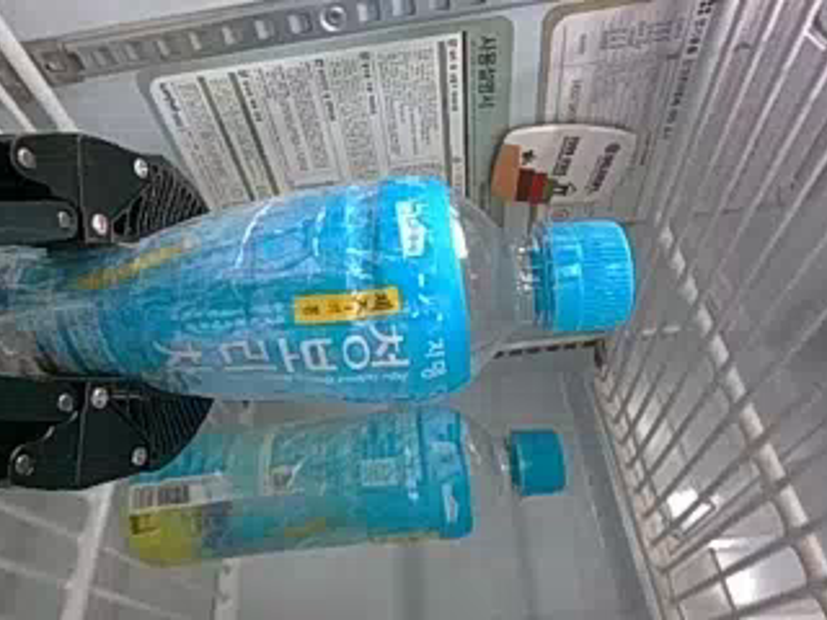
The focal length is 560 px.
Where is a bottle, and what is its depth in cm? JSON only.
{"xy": [386, 476], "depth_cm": 24.4}
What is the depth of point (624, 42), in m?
0.240
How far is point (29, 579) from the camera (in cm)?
20.1
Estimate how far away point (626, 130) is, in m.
0.277
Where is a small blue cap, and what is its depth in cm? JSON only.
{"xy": [538, 471], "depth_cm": 25.3}
